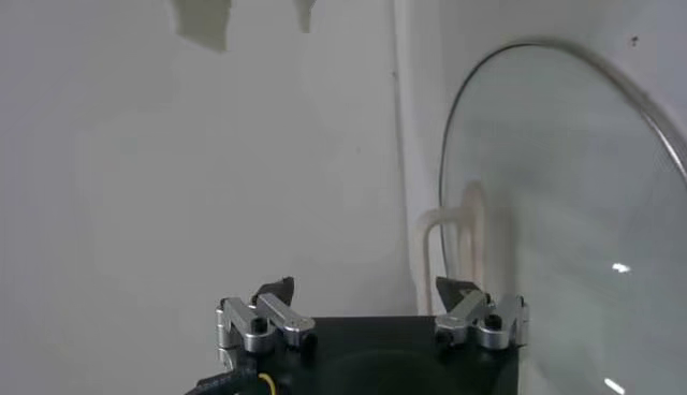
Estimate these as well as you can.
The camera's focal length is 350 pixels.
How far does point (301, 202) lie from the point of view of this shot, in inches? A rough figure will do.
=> Roughly 23 in.
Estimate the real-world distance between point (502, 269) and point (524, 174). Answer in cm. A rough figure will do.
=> That's roughly 8 cm.
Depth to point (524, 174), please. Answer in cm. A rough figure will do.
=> 22 cm from the camera.
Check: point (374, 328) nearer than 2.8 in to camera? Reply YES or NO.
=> NO.
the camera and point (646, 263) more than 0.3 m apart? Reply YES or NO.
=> NO.
